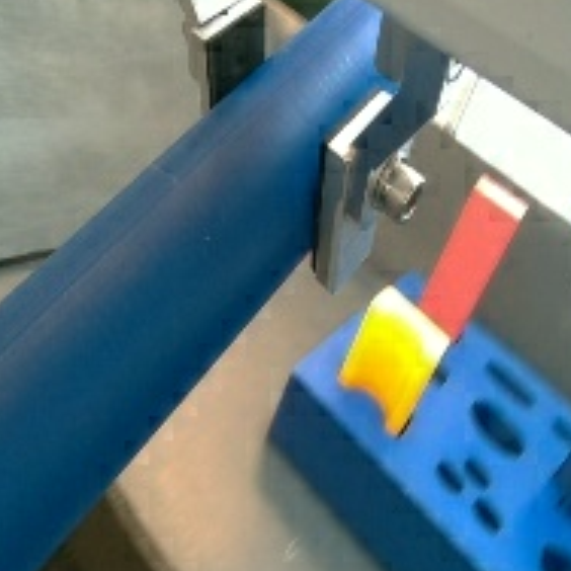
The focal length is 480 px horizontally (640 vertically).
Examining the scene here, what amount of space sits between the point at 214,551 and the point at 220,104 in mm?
202

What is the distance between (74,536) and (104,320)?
15.6 centimetres

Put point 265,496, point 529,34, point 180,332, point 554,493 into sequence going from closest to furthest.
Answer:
point 529,34 < point 180,332 < point 265,496 < point 554,493

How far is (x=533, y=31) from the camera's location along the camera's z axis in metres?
0.065

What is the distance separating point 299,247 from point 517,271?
439mm

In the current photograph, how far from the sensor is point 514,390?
430 millimetres

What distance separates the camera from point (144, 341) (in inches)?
4.08

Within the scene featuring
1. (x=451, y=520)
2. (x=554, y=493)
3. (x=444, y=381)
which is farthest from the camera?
(x=444, y=381)

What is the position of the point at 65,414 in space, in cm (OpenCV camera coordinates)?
(-4.6, 2.0, 9.5)

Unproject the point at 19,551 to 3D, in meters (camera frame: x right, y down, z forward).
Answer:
(-0.054, 0.041, 0.093)

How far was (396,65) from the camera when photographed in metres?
0.117

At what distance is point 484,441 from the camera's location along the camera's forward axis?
0.347 m

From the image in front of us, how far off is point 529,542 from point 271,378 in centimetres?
19.4

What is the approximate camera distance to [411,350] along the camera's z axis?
303mm

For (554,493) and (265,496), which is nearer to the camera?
(265,496)

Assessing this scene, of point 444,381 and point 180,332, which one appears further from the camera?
point 444,381

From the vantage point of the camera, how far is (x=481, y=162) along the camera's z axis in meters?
0.517

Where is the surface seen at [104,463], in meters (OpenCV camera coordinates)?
(-0.040, 0.030, 0.103)

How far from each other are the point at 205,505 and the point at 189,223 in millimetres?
204

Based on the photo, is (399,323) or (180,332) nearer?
(180,332)

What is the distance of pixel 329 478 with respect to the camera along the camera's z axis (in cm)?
31.2

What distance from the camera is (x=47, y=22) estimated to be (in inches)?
15.14

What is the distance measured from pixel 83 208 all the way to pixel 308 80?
31.1 centimetres
